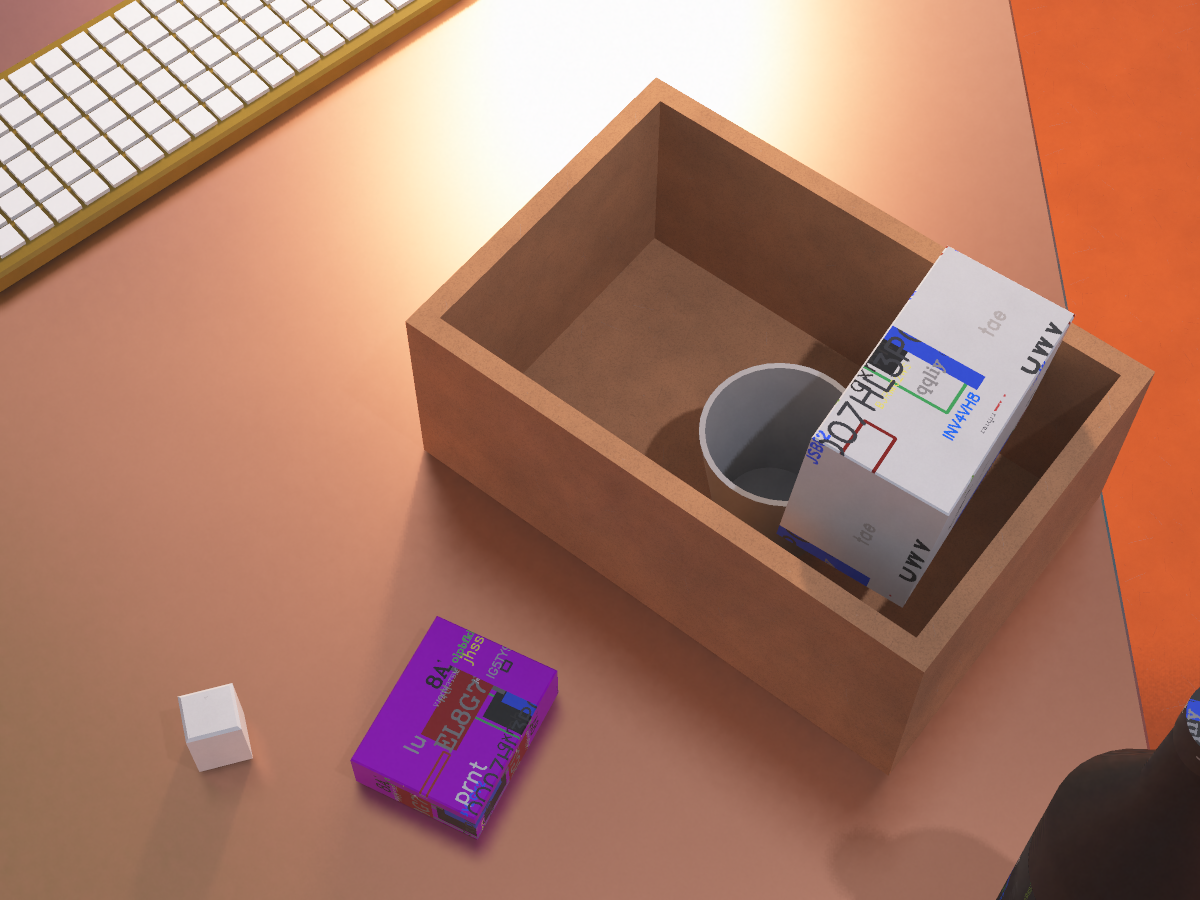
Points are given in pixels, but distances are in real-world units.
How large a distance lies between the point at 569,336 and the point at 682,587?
0.192 m

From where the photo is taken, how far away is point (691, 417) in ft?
3.442

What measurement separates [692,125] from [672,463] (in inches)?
7.02

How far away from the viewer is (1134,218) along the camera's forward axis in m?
1.908

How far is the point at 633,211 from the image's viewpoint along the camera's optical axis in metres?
1.065

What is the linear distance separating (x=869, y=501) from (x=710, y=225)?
26.4cm

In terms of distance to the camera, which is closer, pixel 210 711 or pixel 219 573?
pixel 210 711

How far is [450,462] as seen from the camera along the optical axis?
40.55 inches

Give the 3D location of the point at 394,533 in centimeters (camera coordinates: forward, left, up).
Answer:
(101.5, 10.8, -4.4)

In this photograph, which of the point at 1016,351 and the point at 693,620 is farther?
the point at 693,620

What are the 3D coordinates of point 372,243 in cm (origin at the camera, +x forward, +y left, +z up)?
(111.4, 13.1, 11.9)

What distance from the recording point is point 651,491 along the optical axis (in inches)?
35.19

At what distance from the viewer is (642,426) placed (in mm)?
1046

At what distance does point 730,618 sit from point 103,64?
20.77 inches

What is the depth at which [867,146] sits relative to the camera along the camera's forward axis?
3.778ft

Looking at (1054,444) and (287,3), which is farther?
(287,3)

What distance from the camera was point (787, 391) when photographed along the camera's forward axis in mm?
982

